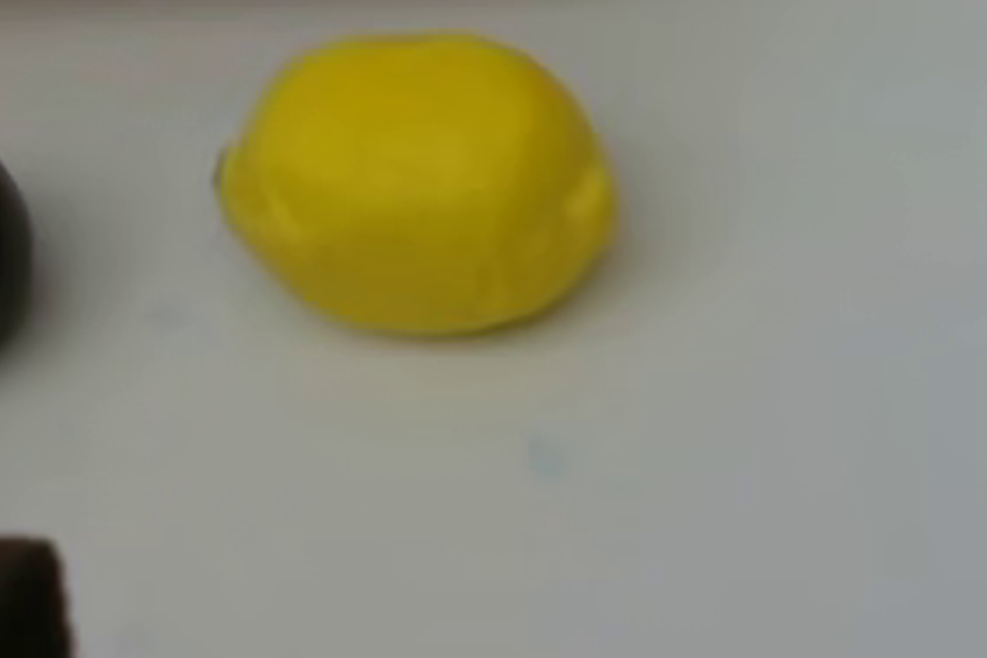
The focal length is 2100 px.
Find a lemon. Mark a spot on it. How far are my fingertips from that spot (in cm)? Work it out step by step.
Where the fingertips would meet: pixel (827, 631), depth ≈ 12.0 cm
Lemon: pixel (414, 180), depth ≈ 43.6 cm
Forward = object depth - fingertip depth = 43.6 - 12.0 = 31.6 cm
Right of the fingertips ≈ -7.3 cm
Down from the fingertips ≈ -1.2 cm
Straight-line distance = √(forward² + right² + down²) = √(31.6² + (-7.3)² + (-1.2)²) = 32.5 cm
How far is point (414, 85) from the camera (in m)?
0.448
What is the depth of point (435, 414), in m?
0.457
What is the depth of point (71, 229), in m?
0.502
